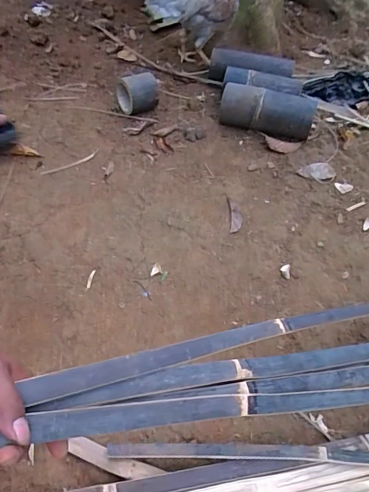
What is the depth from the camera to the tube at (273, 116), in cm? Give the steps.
Edges: (220, 102), (312, 122)
Actual size parallel to the image plane ≈ 25.9 cm
Size in pixels = √((312 − 220)² + (122 − 102)²) = 94 px
Focal length ≈ 400 px
Distance from the camera = focal length × actual size ÷ size in pixels = 400 × 25.9 ÷ 94 = 110.2 cm
